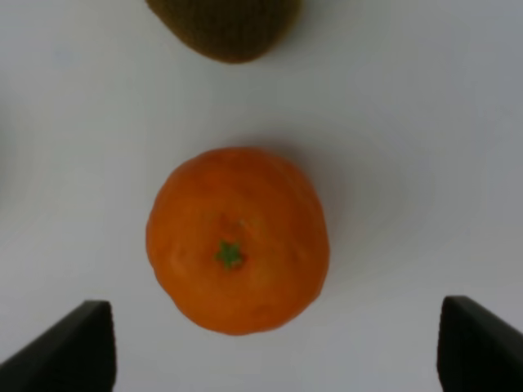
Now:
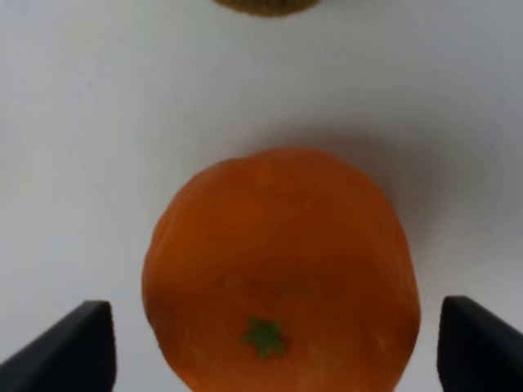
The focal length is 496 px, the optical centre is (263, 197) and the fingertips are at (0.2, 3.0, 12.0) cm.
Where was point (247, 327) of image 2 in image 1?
[217, 248]
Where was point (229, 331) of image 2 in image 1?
[205, 251]
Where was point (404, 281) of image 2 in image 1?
[319, 225]
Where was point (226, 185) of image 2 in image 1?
[205, 161]
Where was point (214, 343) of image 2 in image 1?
[195, 260]
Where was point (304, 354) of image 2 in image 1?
[254, 265]
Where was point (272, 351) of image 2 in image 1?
[234, 263]
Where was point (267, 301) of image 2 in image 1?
[231, 230]
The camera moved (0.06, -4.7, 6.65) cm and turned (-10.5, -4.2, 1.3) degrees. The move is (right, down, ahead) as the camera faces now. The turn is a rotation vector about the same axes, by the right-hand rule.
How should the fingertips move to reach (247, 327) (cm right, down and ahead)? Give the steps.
Same point in image 1: (217, 248)
Lens distortion: small
Without the rotation = (217, 248) rotated by (10.5, 4.2, -1.3) degrees = (254, 157)
Shift in y = 157 - 327 = -170 px
Pixels from centre = 157 - 197 = -40 px
Depth = (focal length * move down - pixels from centre * move ahead) / shift = (496 * (-4.7) - (-40) * 6.65) / (-170) = (-2331.2 - (-266)) / (-170) = -2065.2 / (-170) = 12.1 cm
Right of the camera = (x - centre x) * depth / focal length = (247 - 263) * 12.1 / 496 = -0.4 cm
Down from the camera = (y - centre y) * depth / focal length = (327 - 197) * 12.1 / 496 = 3.2 cm
Offset = (right, down, depth) - fingertips = (-0.4, 3.2, 12.1) - (0.2, 3.0, 12.0) = (-0.6, 0.2, 0.1) cm
Between the fingers? yes
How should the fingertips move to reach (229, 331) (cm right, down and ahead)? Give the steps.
Same point in image 1: (205, 251)
Lens distortion: small
Without the rotation = (205, 251) rotated by (10.5, 4.2, -1.3) degrees = (242, 161)
Shift in y = 161 - 331 = -170 px
Pixels from centre = 161 - 197 = -36 px
Depth = (focal length * move down - pixels from centre * move ahead) / shift = (496 * (-4.7) - (-36) * 6.65) / (-170) = (-2331.2 - (-239.4)) / (-170) = -2091.8 / (-170) = 12.3 cm
Right of the camera = (x - centre x) * depth / focal length = (229 - 263) * 12.3 / 496 = -0.8 cm
Down from the camera = (y - centre y) * depth / focal length = (331 - 197) * 12.3 / 496 = 3.3 cm
Offset = (right, down, depth) - fingertips = (-0.8, 3.3, 12.3) - (0.2, 3.0, 12.0) = (-1.0, 0.3, 0.3) cm
Between the fingers? yes
